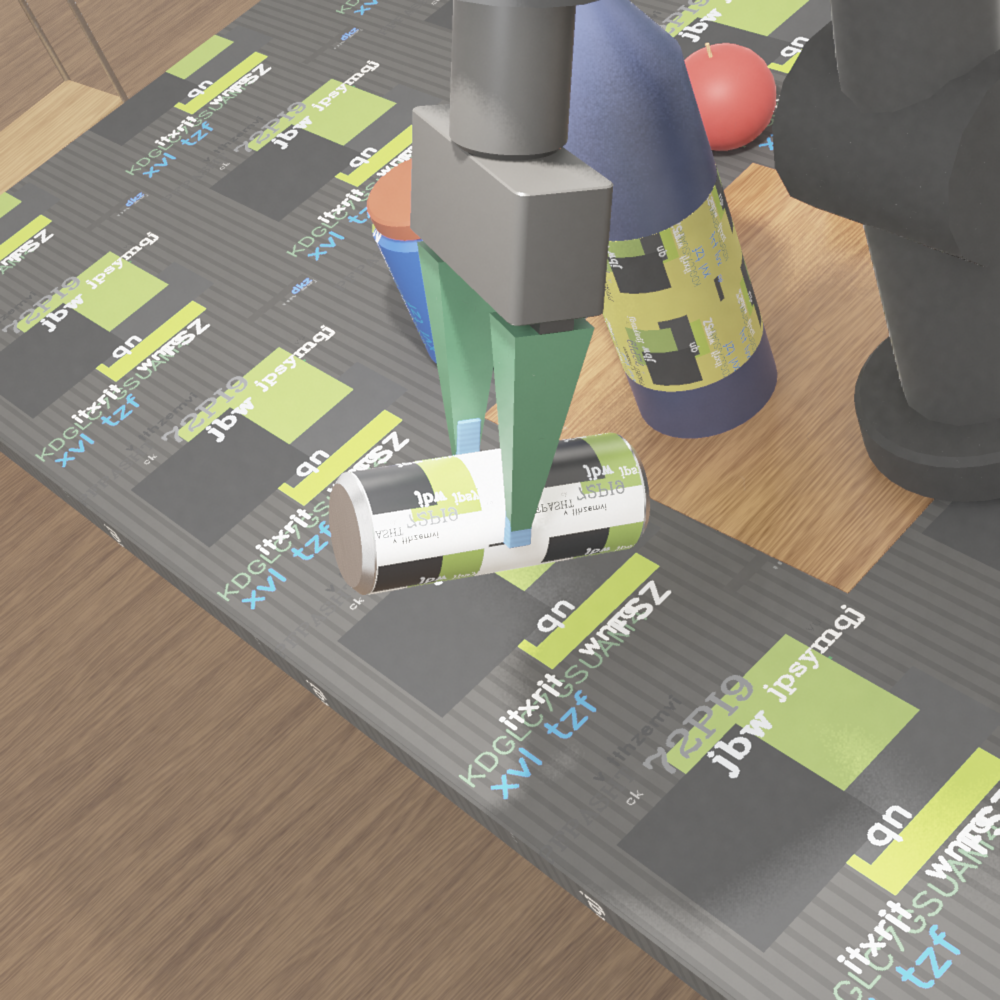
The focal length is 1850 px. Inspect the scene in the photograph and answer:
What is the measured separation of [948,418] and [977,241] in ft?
0.476

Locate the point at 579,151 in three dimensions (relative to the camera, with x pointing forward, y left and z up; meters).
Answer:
(0.970, -0.042, 0.183)

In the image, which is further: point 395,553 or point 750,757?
point 750,757

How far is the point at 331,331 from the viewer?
1.307 meters

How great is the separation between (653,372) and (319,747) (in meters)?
1.267

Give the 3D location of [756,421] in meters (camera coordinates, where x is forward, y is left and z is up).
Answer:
(1.104, -0.153, 0.047)

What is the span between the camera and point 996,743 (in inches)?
35.35

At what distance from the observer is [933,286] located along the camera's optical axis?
93.2cm

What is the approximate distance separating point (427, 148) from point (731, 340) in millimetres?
353

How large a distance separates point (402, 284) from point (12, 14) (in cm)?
313.2

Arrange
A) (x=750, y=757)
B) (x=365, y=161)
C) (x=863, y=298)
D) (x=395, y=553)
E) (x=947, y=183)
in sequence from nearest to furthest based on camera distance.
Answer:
(x=395, y=553) → (x=947, y=183) → (x=750, y=757) → (x=863, y=298) → (x=365, y=161)

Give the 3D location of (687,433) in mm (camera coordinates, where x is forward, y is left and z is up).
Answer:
(1110, -113, 40)

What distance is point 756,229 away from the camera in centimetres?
123.0

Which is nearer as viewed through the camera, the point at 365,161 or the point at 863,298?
the point at 863,298

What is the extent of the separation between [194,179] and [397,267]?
0.408 meters

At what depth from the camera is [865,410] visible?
1.031 m

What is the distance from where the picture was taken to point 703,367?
1071mm

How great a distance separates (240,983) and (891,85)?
4.823 feet

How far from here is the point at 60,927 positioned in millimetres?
2186

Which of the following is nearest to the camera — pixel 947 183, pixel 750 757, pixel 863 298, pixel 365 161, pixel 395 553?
pixel 395 553

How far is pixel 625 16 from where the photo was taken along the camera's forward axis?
3.107 feet

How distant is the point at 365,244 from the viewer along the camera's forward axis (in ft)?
4.488

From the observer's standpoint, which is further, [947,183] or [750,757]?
[750,757]
